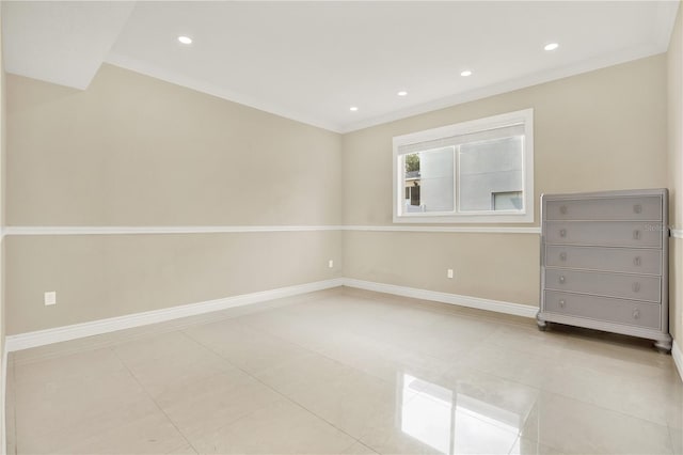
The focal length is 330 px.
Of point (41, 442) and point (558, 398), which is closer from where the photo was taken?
point (41, 442)

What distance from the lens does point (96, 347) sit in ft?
9.22

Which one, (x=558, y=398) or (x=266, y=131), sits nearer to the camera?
(x=558, y=398)

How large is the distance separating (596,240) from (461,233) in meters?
1.48

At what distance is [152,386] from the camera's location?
2.17 m

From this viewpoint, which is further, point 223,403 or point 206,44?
point 206,44

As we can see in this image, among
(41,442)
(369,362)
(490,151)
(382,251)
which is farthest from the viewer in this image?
(382,251)

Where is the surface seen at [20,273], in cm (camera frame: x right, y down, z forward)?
(-268, 39, 275)

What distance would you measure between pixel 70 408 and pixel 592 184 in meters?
4.62

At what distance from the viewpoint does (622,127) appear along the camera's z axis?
10.5 ft

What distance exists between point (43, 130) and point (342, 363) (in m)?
3.21

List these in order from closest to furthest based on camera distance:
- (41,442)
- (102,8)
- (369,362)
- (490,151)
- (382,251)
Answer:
(41,442)
(102,8)
(369,362)
(490,151)
(382,251)

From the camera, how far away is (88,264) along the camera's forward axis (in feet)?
10.1

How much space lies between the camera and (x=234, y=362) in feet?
8.37

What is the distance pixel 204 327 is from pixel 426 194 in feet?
11.1

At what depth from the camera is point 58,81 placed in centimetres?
288

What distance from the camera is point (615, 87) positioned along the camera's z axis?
3.23 meters

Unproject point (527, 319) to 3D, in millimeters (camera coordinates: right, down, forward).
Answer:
(2074, 1028, 3664)

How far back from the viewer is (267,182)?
458cm

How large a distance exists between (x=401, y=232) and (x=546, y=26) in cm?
292

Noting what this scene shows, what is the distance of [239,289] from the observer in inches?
167

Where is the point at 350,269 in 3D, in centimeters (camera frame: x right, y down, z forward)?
(16, 72, 564)

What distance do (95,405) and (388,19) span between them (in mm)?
3373
